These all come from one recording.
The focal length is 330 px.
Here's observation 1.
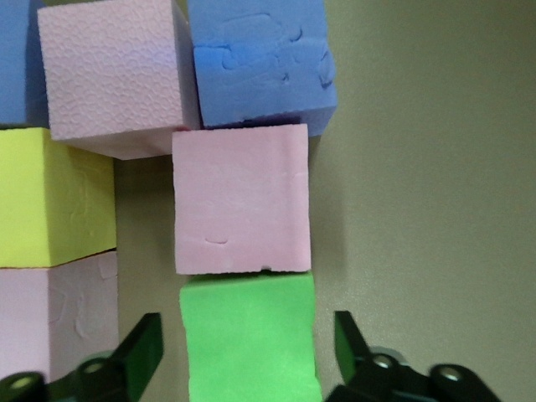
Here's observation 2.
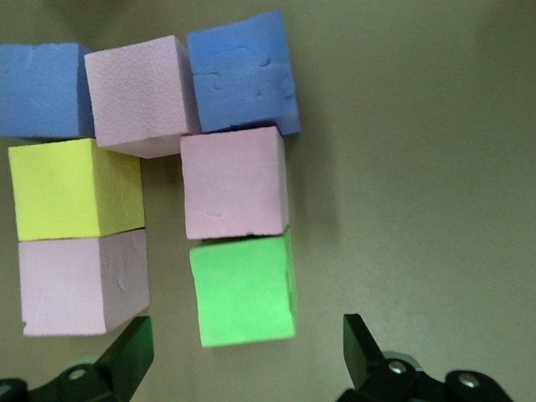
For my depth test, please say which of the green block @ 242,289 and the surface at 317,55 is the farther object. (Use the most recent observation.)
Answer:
The surface at 317,55
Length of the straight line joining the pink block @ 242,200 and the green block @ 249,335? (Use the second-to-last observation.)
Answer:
Roughly 5.9 cm
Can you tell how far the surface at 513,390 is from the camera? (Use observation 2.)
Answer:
Roughly 23.4 cm
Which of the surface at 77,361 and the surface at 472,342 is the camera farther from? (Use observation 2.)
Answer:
The surface at 77,361
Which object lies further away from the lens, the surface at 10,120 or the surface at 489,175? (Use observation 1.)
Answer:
The surface at 489,175
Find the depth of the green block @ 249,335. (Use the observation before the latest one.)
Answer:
Roughly 13.9 cm
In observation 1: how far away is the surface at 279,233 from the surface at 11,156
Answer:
Roughly 12.7 cm
